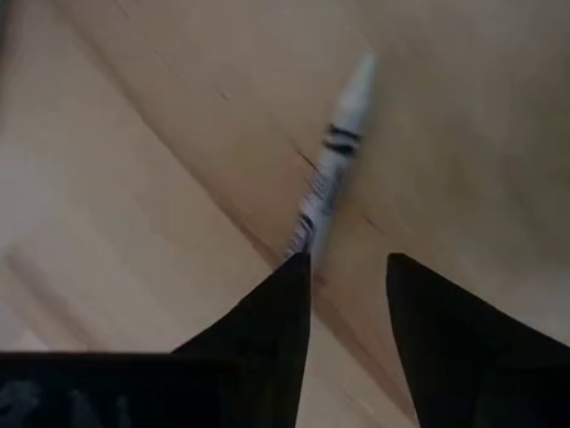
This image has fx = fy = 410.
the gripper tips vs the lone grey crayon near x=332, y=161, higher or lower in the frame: lower
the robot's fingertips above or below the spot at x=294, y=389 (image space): above
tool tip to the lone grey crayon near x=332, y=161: 0.032 m
